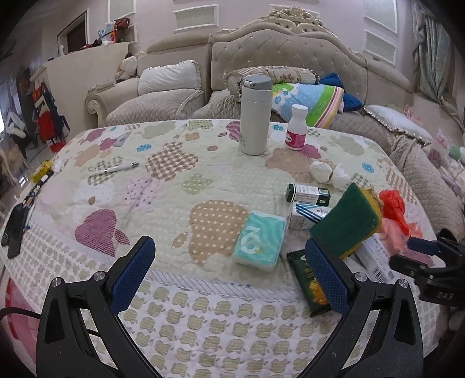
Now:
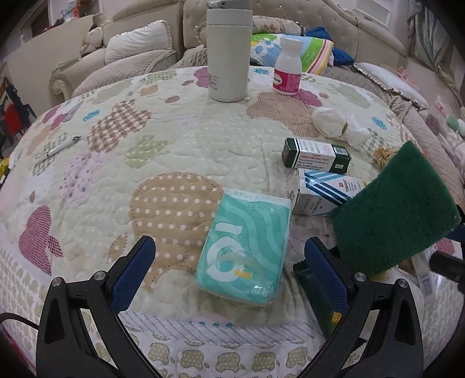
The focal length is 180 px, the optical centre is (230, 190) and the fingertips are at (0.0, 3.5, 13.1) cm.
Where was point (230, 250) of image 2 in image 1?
[253, 239]
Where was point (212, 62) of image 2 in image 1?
[243, 126]
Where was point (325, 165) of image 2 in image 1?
[312, 200]
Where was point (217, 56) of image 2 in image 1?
[247, 122]
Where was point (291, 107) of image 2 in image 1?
[296, 160]
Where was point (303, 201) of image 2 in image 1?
[294, 219]
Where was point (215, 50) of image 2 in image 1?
[246, 118]
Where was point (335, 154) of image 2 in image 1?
[319, 193]
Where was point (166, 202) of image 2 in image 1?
[214, 217]
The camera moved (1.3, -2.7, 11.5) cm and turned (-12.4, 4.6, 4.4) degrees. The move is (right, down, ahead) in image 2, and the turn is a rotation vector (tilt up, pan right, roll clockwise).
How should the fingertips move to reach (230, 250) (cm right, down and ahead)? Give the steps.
In image 1: (253, 239)
Lens distortion: small
Without the rotation = (253, 239) rotated by (12.4, -4.6, -4.4) degrees = (240, 197)
Disparity in y = 197 - 250 = -53 px
Pixels from centre = 197 - 190 = 7 px
Depth = (focal length * move down - pixels from centre * move ahead) / disparity = (180 * (-2.7) - 7 * 11.5) / (-53) = (-486 - 80.5) / (-53) = -566.5 / (-53) = 10.7 cm
Right of the camera ~ 0.0 cm
Down from the camera ~ 3.8 cm
From the fingertips = (right, down, depth) - fingertips = (0.0, 3.8, 10.7) - (0.0, 3.5, 13.1) = (0.0, 0.3, -2.4) cm
Is that point where the fingertips would close? yes
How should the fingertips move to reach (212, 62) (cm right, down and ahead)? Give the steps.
In image 1: (243, 126)
Lens distortion: too large to triangulate
Depth by eye ~ 20.6 cm
Right of the camera ~ -2.5 cm
Down from the camera ~ -18.1 cm
From the fingertips = (right, down, depth) - fingertips = (-2.5, -18.1, 20.6) - (0.0, 3.5, 13.1) = (-2.5, -21.6, 7.5) cm
Is that point where the fingertips would close? no
